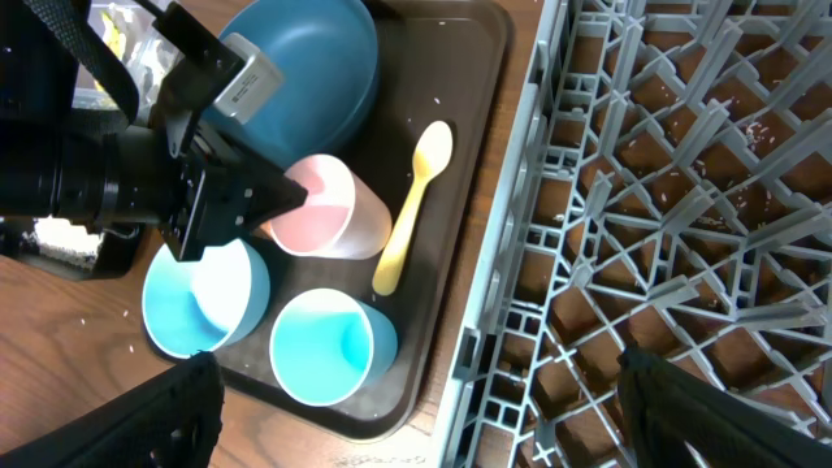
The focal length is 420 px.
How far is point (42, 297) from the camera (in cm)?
49.9
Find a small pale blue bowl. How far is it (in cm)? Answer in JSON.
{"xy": [206, 294], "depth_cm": 42.0}
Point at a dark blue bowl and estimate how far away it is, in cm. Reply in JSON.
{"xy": [313, 34], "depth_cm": 45.3}
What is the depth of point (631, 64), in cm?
29.8
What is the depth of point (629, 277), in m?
0.305
